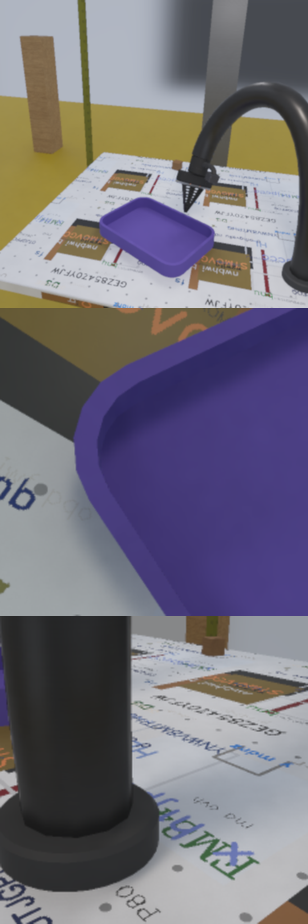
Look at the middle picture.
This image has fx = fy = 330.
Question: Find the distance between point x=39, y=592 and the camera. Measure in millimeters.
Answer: 162 mm

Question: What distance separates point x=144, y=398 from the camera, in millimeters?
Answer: 171 mm

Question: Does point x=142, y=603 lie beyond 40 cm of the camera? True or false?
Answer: false

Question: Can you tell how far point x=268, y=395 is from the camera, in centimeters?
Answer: 18 cm

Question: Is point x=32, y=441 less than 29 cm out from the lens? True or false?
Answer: true

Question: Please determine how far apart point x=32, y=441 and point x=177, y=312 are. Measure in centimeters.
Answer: 10 cm

